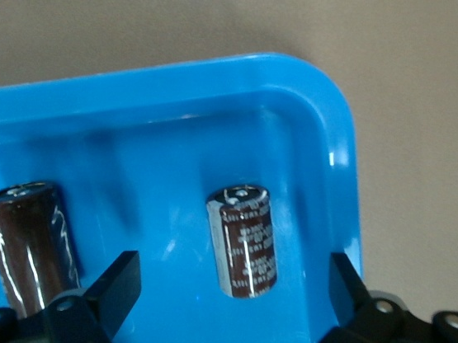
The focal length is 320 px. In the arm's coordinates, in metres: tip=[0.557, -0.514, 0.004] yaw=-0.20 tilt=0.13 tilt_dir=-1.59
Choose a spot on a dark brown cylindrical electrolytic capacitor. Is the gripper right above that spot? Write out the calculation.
Dark brown cylindrical electrolytic capacitor: pixel (238, 209)
Going straight down, the gripper lands at: (234, 269)
Offset right in the image ≈ 0.004 m
Offset up in the image ≈ 0.041 m
Image right, in the arm's axes = (cos(yaw), sin(yaw)) = (cos(-0.20), sin(-0.20)) = (0.980, -0.199)
Image up, in the arm's axes = (-sin(yaw), cos(yaw)) = (0.199, 0.980)
Move = offset right × image right + offset up × image up = 0.004 × (0.980, -0.199) + 0.041 × (0.199, 0.980) = (0.012, 0.039) m
Goal = tip + move = (0.557, -0.514) + (0.012, 0.039) = (0.569, -0.475) m
Length of the move = √(0.012² + 0.039²) = 0.041 m
Lined up (within 0.02 m)? 0.041 ≥ 0.02, so no
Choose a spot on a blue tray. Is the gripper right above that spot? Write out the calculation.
Blue tray: pixel (137, 144)
Going straight down, the gripper lands at: (234, 269)
Offset right in the image ≈ -0.047 m
Offset up in the image ≈ 0.064 m
Image right, in the arm's axes = (cos(yaw), sin(yaw)) = (cos(-0.20), sin(-0.20)) = (0.980, -0.199)
Image up, in the arm's axes = (-sin(yaw), cos(yaw)) = (0.199, 0.980)
Move = offset right × image right + offset up × image up = -0.047 × (0.980, -0.199) + 0.064 × (0.199, 0.980) = (-0.033, 0.072) m
Goal = tip + move = (0.557, -0.514) + (-0.033, 0.072) = (0.524, -0.442) m
Length of the move = √((-0.033)² + 0.072²) = 0.079 m
Lined up (within 0.02 m)? 0.079 ≥ 0.02, so no
